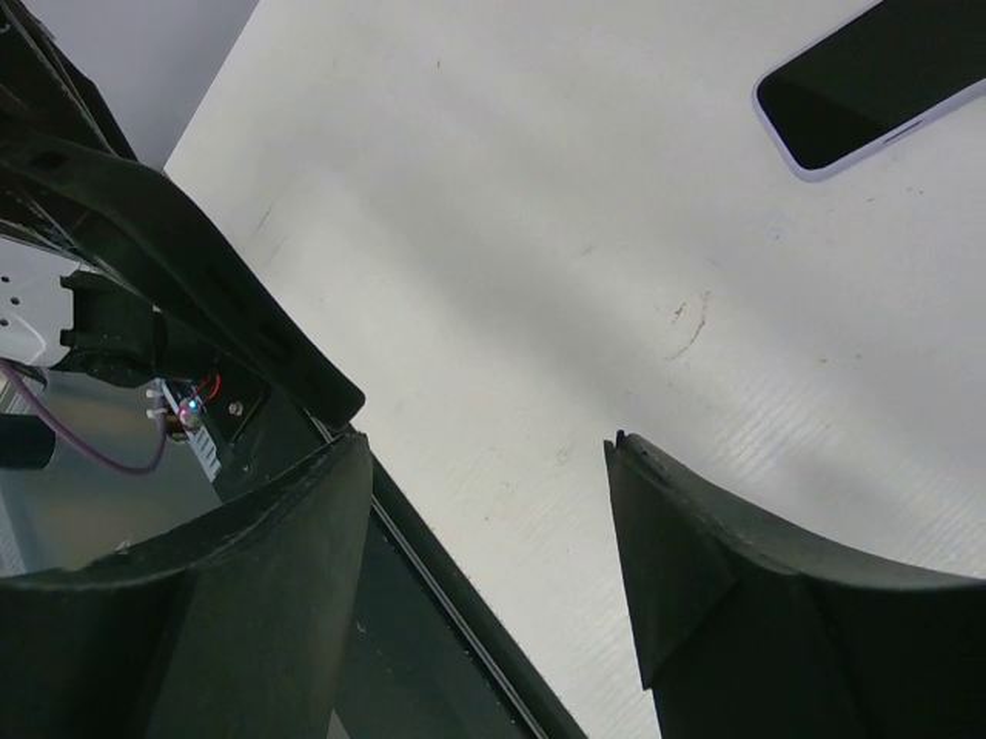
**Question:** Forward gap along the gripper's pointing direction between gripper tips and the phone? I need it in centimeters. Digits only.
**Answer:** 25.3

**Question:** Relative to the gripper, how far over to the left or right is the phone? I need it in centimeters. Digits only. Count right as positive.
**Answer:** 22.2

